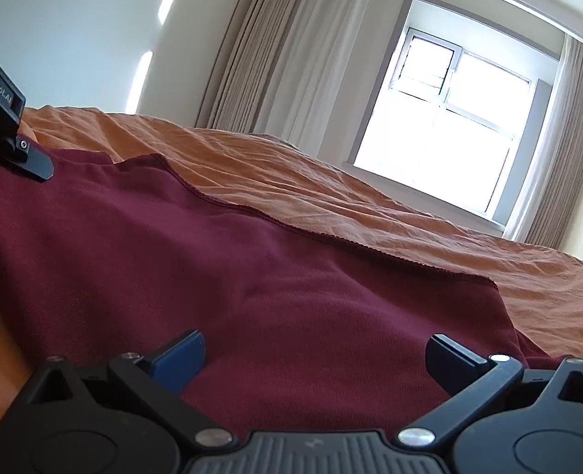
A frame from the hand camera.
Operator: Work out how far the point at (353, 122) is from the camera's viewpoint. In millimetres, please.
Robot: Maybe 2651 mm.
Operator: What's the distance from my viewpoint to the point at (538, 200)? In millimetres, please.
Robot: 2174 mm or so.
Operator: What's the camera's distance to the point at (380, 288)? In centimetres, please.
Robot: Estimated at 26.9 cm.
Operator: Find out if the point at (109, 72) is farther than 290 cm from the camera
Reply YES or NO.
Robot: NO
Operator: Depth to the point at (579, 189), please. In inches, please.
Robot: Its depth is about 79.8 in.
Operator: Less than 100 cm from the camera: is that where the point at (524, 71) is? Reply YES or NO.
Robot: NO
